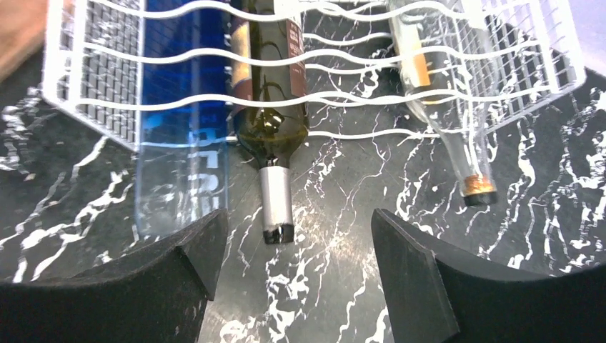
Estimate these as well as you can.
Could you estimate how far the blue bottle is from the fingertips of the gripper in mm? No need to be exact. 212
